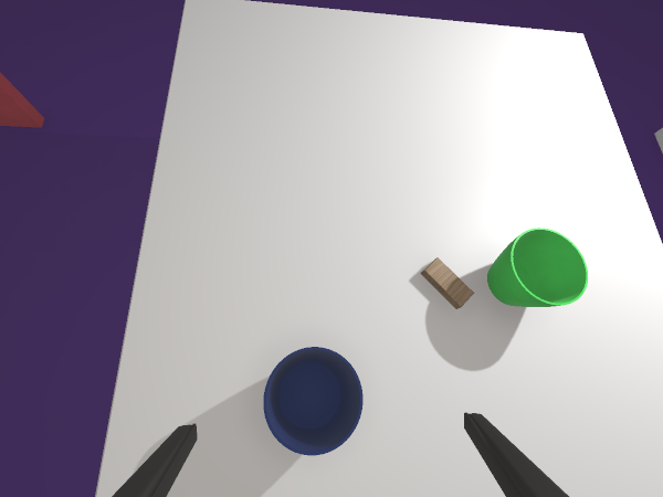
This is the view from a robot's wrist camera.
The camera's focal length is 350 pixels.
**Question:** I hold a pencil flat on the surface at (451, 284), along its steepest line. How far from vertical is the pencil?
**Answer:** Approximately 90°

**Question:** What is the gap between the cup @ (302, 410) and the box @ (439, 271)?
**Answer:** Approximately 0.136 m

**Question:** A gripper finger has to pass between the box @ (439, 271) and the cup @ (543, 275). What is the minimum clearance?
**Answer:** Approximately 0.024 m

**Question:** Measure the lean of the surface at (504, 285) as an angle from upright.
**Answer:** Approximately 10°

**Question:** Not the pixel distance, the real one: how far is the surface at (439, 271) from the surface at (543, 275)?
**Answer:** Approximately 0.119 m

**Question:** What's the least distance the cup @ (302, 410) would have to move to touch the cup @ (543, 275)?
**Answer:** Approximately 0.177 m

